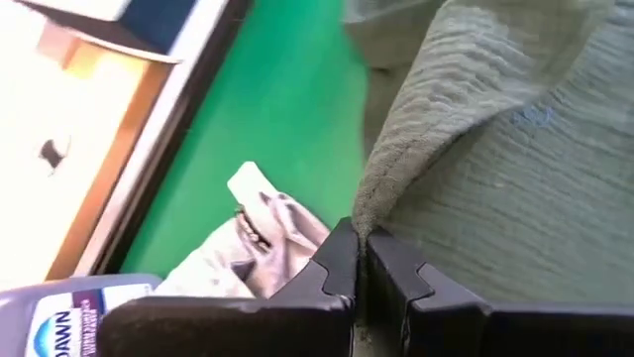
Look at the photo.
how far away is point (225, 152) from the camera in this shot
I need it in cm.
34.8 cm
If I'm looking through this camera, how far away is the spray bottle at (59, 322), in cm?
22.4 cm
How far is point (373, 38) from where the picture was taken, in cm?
28.7 cm
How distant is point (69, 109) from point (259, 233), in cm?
35.6 cm
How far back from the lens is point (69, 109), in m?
0.434 m
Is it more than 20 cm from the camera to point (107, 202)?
yes
